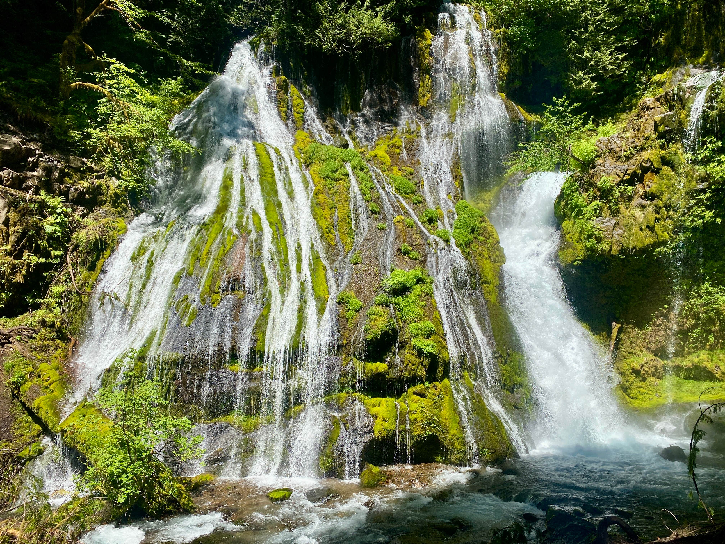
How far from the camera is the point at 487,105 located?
1812 centimetres

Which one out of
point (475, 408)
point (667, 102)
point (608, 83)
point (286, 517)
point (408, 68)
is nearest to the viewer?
point (286, 517)

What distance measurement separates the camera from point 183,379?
9.42 metres

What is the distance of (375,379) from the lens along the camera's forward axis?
9539 millimetres

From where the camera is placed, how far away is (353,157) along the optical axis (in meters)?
15.4

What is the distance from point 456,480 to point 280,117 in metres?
15.5

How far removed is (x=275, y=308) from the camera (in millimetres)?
10523

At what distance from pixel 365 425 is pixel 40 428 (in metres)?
7.11

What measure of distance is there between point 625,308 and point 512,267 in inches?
145

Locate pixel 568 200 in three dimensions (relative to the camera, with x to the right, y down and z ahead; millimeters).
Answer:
(7433, -2590, 14125)

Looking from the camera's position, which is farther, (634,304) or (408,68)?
(408,68)

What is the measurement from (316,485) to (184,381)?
3.96m

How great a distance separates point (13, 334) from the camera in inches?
373

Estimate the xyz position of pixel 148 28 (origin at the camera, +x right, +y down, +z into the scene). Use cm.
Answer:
(-1033, -1174, 1883)

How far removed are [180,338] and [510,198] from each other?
14.4 meters

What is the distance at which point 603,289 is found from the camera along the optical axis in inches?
506

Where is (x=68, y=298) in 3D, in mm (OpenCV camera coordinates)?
(-7841, 704, 10438)

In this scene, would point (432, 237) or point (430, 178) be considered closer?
point (432, 237)

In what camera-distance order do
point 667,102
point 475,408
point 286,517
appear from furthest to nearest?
point 667,102 → point 475,408 → point 286,517

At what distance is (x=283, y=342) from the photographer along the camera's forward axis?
9.96m

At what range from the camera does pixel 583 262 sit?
42.3 ft

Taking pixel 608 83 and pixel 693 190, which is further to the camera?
pixel 608 83

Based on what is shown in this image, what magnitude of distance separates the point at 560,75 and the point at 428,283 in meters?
14.2
